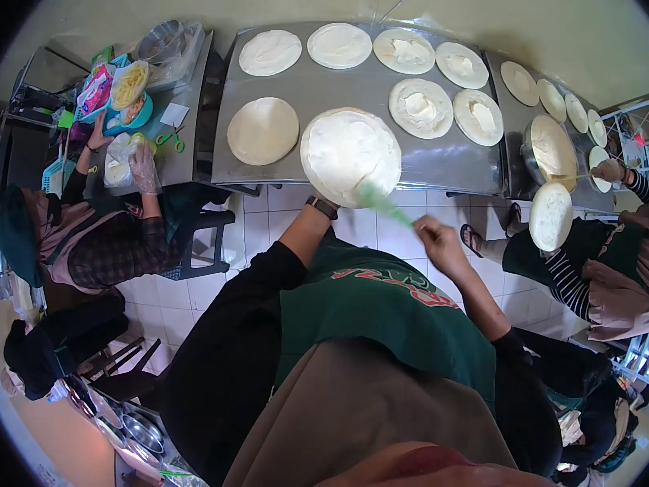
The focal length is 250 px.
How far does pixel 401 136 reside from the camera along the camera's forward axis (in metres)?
0.634

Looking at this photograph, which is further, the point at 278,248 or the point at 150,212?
the point at 150,212

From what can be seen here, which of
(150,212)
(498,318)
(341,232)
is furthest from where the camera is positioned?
(341,232)

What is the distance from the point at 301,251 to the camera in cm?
42.2

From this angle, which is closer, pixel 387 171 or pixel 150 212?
pixel 387 171

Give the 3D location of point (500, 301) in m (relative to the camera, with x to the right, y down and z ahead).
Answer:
(1.197, 0.405, 1.353)

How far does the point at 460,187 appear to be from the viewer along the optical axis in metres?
0.647

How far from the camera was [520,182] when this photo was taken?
0.630 metres

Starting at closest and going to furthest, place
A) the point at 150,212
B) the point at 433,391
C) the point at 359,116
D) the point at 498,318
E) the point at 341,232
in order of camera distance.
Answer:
1. the point at 433,391
2. the point at 498,318
3. the point at 359,116
4. the point at 150,212
5. the point at 341,232

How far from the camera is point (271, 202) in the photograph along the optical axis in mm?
1360

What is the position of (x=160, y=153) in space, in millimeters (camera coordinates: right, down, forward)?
(-513, -275, 615)

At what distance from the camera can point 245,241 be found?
139.3 centimetres

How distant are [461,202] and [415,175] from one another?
860mm

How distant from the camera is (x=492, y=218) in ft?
4.184

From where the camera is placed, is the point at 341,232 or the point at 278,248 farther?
the point at 341,232

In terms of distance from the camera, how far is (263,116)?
61.2cm

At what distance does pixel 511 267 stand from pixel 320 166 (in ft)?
3.077

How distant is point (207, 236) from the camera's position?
4.528 ft

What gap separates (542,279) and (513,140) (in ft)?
1.591

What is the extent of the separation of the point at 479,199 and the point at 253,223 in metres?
1.365

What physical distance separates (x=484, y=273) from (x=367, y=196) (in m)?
1.374

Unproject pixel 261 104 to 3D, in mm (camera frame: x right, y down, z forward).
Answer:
(-183, -392, 613)

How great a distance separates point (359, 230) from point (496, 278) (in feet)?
3.220
